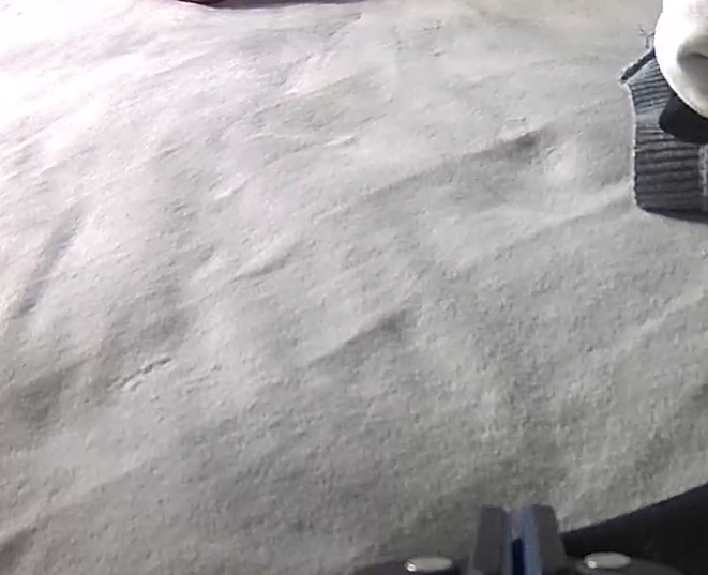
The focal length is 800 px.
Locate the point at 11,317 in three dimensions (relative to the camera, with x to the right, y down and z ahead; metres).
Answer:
(-0.126, 0.009, 0.273)

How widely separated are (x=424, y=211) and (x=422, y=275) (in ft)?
0.124

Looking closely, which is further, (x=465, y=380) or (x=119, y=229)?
(x=119, y=229)

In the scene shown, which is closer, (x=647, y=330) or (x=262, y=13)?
(x=647, y=330)

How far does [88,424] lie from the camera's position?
216 millimetres

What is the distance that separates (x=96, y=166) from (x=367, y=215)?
0.543 ft

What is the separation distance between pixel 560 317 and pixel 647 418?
0.144ft

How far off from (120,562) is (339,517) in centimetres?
5.3

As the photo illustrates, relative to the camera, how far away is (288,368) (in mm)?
216

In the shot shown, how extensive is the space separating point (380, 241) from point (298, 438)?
0.281 ft

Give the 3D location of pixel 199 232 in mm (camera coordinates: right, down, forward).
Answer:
(-57, -20, 291)

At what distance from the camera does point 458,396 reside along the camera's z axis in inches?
7.66

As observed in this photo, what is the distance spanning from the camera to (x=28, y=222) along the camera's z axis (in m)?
0.338

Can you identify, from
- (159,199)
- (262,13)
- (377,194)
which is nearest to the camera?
(377,194)

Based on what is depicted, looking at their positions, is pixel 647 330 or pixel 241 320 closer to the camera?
pixel 647 330

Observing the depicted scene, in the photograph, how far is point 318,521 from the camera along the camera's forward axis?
0.561 feet

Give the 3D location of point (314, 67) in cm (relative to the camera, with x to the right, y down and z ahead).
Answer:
(-2.4, -11.7, 42.0)

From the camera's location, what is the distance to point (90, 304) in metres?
0.268

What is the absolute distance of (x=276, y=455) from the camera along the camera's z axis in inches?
7.49

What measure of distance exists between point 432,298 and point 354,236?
0.157ft

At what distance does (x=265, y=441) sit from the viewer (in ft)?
0.639

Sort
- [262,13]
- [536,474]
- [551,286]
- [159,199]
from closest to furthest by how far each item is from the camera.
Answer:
[536,474] < [551,286] < [159,199] < [262,13]

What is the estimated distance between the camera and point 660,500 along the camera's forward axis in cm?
15.6
